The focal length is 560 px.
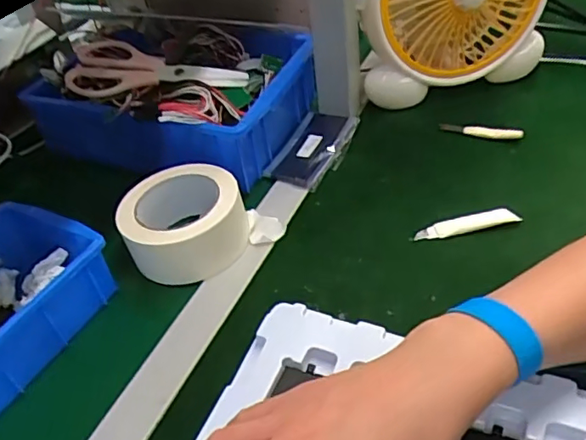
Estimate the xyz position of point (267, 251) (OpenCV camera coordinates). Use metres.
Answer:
(-0.024, 0.029, 0.516)

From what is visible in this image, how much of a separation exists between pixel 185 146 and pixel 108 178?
0.180 metres

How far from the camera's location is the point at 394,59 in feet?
1.993

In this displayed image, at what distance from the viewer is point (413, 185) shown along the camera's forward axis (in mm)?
566

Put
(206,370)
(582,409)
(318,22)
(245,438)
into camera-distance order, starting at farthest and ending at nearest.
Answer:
1. (318,22)
2. (206,370)
3. (582,409)
4. (245,438)

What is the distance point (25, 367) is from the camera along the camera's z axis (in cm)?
43.4

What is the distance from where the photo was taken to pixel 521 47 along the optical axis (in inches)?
25.78

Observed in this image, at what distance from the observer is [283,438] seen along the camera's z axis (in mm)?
286

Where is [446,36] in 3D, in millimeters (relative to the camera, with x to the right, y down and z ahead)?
(182, -218, 664)

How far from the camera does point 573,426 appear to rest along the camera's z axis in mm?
331

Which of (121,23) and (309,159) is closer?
(309,159)

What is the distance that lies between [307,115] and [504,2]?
25.2 cm

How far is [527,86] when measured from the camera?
0.668m

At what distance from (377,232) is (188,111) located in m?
0.211

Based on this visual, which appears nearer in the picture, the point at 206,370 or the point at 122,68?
the point at 206,370

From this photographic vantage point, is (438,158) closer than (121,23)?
Yes

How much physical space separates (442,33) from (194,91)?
0.298 m

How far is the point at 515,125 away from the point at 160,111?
36.8cm

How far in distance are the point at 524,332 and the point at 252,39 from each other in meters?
0.438

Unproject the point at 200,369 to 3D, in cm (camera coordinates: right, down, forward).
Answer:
(-7.3, 11.6, 43.7)

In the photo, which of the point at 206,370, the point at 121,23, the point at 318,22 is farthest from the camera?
the point at 121,23

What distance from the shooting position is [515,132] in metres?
0.583

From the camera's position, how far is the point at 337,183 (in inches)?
22.56
